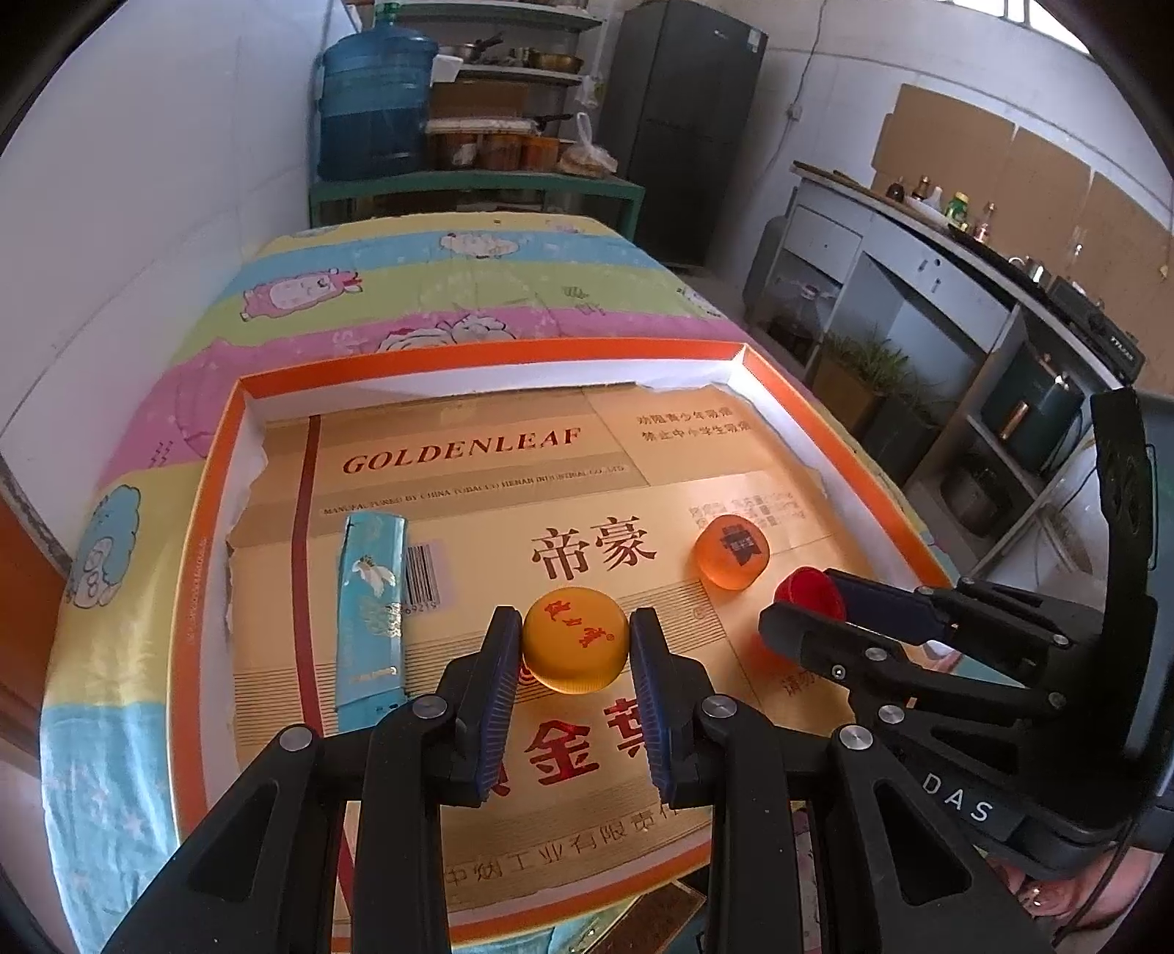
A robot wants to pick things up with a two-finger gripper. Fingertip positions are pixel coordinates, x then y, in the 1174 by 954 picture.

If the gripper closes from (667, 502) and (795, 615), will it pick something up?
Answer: Yes

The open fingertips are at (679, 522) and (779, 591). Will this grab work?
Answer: Yes

